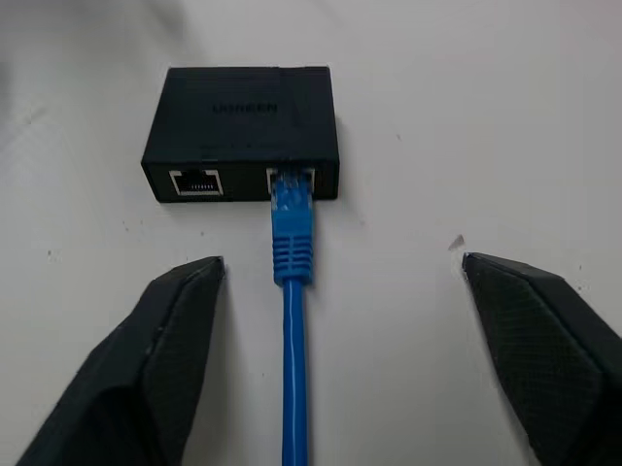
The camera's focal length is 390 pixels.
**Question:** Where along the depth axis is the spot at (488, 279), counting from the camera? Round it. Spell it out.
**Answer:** Nine centimetres.

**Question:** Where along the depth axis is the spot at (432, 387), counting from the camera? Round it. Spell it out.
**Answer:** Nine centimetres.

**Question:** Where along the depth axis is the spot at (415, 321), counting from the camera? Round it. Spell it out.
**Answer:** Ten centimetres.

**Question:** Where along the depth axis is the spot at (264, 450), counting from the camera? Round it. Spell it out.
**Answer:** Eight centimetres.

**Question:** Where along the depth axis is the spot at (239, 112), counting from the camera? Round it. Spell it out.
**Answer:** Eleven centimetres.

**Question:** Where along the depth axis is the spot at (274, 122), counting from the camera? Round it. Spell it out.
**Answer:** Eleven centimetres.

